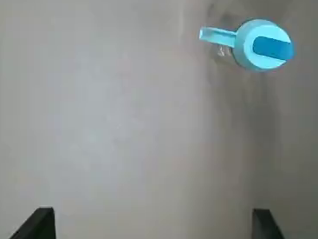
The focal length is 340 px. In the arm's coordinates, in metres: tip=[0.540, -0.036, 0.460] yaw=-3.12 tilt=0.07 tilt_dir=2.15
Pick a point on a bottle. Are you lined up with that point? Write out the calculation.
Bottle: at (259, 47)
Spot straight below the gripper: (163, 85)
Offset right in the image: about 0.119 m
Offset up in the image: about 0.070 m
Image right, in the arm's axes = (cos(yaw), sin(yaw)) = (cos(-3.12), sin(-3.12)) = (-1.000, -0.022)
Image up, in the arm's axes = (-sin(yaw), cos(yaw)) = (0.022, -1.000)
Move = offset right * image right + offset up * image up = 0.119 * (-1.000, -0.022) + 0.070 * (0.022, -1.000) = (-0.117, -0.073) m
Goal = tip + move = (0.540, -0.036) + (-0.117, -0.073) = (0.423, -0.109) m
Distance to move = sqrt((-0.117)^2 + (-0.073)^2) = 0.138 m
Lined up (within 0.02 m)? 0.138 >= 0.02, so no
